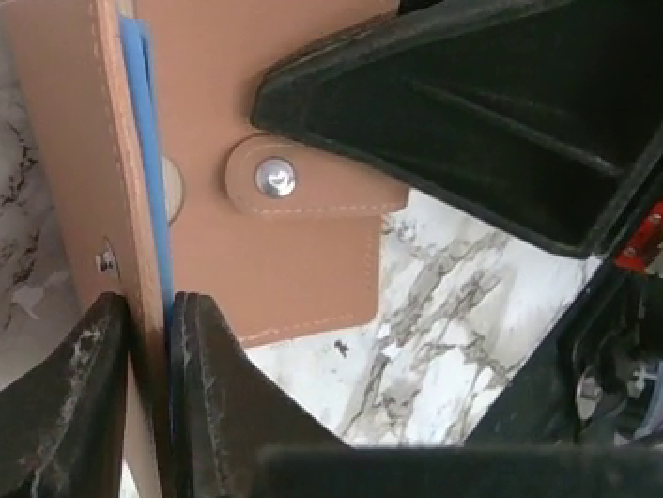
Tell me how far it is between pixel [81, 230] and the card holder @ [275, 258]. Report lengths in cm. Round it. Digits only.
7
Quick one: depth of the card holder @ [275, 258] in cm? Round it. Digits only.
21
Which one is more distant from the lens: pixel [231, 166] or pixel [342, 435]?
pixel [342, 435]
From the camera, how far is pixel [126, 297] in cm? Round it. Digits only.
13
